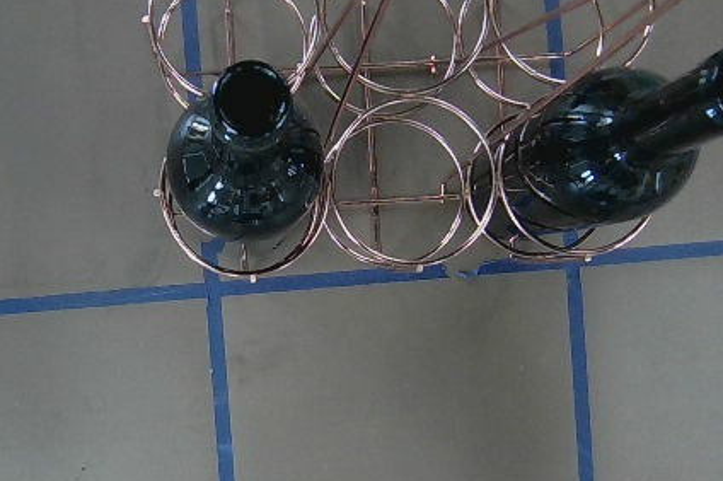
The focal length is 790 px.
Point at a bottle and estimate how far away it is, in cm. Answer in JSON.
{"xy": [246, 150], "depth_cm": 26.9}
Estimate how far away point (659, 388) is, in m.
0.525
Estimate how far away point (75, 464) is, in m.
0.511
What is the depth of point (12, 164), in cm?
50.5
